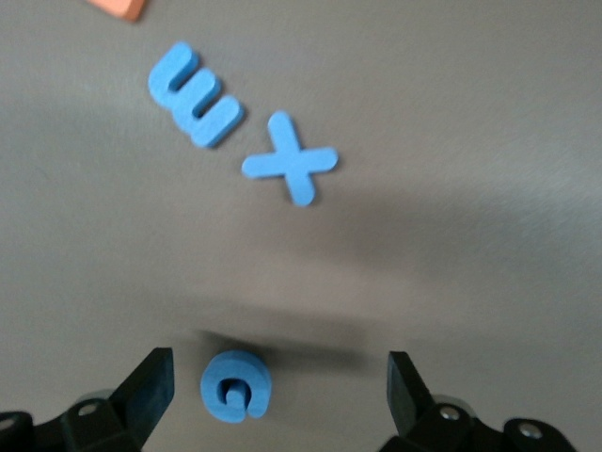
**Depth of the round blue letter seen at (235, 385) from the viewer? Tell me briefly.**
Close to 16.6 cm.

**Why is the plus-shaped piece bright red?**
It isn't red; the plus-shaped piece is blue.

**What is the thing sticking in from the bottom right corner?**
A black gripper finger

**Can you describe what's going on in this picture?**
A few blue foam-like letter or symbol shapes are spread out on a plain grey surface, with a bit of an orange piece at the top edge. Two black gripper fingers reach in from the bottom, on either side of a rounded blue piece.

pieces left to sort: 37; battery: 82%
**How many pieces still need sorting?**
There are 37 pieces left to sort.

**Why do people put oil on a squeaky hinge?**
Oil reduces the friction between the moving parts, which stops the squeak.

